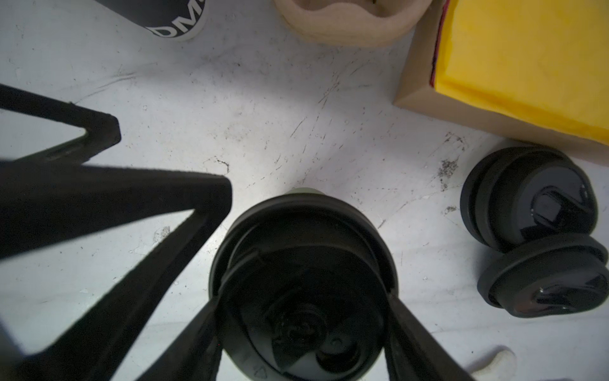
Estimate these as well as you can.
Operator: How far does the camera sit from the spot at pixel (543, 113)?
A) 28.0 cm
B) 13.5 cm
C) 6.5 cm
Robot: B)
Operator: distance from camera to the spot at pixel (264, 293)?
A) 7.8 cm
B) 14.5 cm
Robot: A)
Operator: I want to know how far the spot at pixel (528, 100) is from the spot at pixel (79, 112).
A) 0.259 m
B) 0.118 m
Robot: A)
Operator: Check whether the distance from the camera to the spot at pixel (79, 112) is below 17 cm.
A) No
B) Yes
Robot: B)
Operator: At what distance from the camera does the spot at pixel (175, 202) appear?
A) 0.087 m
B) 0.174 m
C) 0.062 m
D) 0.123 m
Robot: C)
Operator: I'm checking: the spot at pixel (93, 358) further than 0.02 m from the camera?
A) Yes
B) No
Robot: A)
